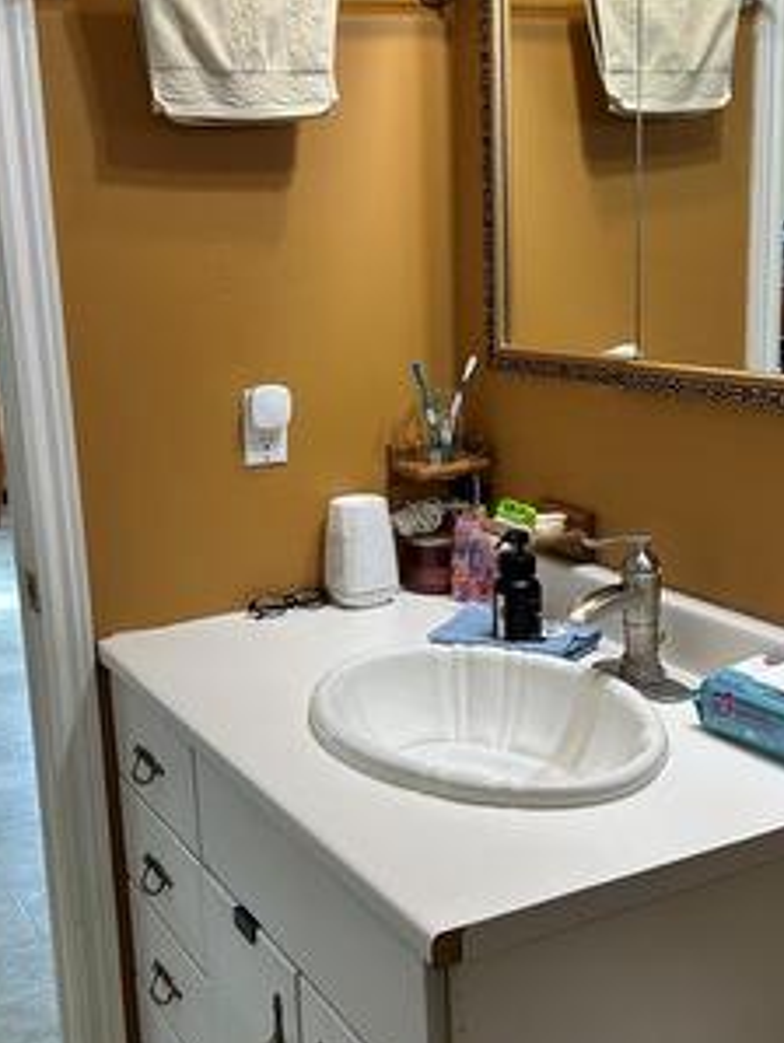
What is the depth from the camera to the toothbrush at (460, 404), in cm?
209.8
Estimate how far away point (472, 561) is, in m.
1.948
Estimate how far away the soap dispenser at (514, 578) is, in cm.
169.2
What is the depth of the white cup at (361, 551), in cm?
197.9
